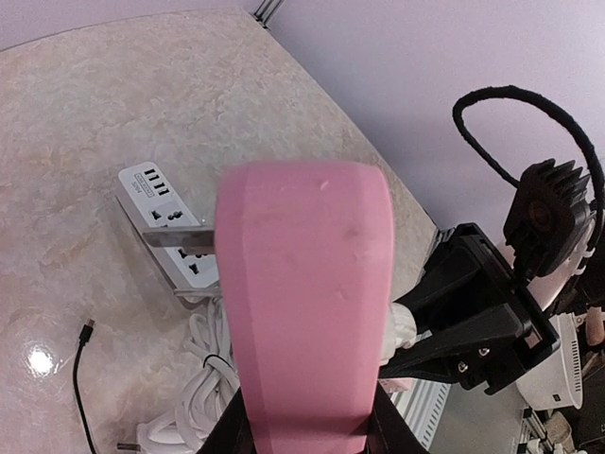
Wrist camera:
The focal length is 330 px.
quick check: the white plug seen at (399, 329) or the white power strip seen at (147, 190) closer to cam? Return JSON.
=> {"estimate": "white plug"}
What's the distance to the spot at (400, 362) from the camera position? Answer in cm. Return JSON.
=> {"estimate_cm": 14.3}
between the spot at (71, 143) and the spot at (452, 340) which is further from camera
Return JSON.
=> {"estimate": "spot at (71, 143)"}
Could you estimate how far the spot at (206, 219) is from the camera? Answer in cm. Return JSON.
=> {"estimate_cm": 39.1}
From where this photo was taken, how far away is the spot at (325, 83)? Answer in cm. Return JSON.
=> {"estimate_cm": 78.1}
